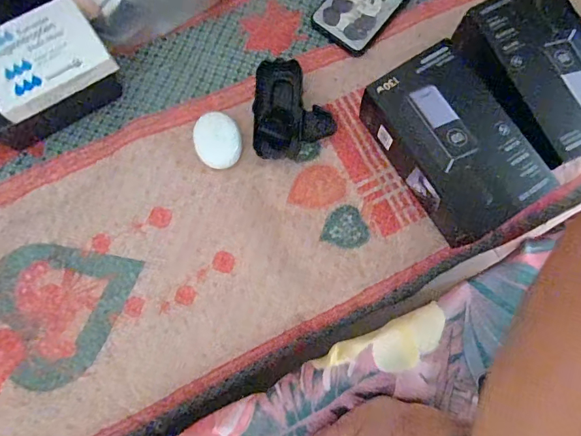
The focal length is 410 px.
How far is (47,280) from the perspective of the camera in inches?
17.18

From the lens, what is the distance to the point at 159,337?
42.1cm

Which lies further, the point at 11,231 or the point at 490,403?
the point at 11,231

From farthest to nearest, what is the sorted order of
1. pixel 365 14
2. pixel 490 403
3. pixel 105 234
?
pixel 365 14, pixel 105 234, pixel 490 403

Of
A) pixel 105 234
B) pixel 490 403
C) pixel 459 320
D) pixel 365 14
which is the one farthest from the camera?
pixel 365 14

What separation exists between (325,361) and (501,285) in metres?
0.192

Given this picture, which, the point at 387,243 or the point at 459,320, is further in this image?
the point at 387,243

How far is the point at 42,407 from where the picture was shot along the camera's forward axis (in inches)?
16.34

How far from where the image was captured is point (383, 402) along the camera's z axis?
1.311 feet

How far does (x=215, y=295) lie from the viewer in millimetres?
428

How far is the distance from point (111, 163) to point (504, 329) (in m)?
0.437

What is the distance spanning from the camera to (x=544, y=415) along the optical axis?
8.38 inches

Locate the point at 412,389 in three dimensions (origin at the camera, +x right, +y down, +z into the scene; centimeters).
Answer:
(12.0, 16.8, 39.9)

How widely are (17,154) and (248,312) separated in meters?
0.301

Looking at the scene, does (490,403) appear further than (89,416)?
No

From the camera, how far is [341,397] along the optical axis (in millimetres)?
400

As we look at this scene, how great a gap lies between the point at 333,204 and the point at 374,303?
4.71 inches

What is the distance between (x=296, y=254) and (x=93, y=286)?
203 mm

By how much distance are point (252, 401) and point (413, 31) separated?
1.459 ft

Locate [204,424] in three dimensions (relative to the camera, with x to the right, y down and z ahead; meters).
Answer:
(-0.078, 0.192, 0.397)

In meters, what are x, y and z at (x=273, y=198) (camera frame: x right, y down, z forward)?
(-0.017, -0.022, 0.453)

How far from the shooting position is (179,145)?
456mm

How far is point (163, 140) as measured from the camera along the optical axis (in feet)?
1.495
